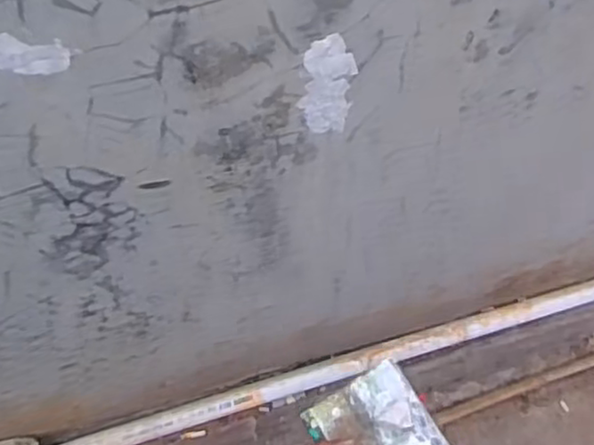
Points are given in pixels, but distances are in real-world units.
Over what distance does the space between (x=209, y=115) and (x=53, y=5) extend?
0.582 ft

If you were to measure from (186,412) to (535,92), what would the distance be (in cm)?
98.7

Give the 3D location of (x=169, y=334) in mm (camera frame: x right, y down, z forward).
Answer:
(-195, 172, 1081)

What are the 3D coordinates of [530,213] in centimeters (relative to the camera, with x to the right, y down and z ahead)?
(36.1, -1.4, 106.8)

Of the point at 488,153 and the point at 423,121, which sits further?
the point at 488,153

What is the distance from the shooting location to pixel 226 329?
3.695 feet

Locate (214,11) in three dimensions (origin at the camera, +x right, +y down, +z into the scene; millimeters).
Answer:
(-60, -154, 518)

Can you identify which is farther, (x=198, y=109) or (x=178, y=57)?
(x=198, y=109)

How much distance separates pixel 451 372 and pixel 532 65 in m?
0.918

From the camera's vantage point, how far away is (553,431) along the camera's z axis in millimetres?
1463

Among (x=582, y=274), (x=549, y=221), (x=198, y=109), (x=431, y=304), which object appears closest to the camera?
(x=198, y=109)

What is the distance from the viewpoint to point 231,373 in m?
1.386

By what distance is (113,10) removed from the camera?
0.489m

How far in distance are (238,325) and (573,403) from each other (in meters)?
0.811

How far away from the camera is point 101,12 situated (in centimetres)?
48.7

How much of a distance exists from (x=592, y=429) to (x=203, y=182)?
114.9 cm

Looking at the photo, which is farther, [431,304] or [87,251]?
[431,304]

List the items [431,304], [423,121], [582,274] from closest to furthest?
1. [423,121]
2. [431,304]
3. [582,274]

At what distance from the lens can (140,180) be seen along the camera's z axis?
686 mm

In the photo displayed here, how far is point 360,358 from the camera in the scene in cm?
146.8

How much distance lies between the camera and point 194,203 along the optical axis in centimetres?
75.3

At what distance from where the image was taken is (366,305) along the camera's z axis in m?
1.245

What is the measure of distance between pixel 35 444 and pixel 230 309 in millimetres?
580
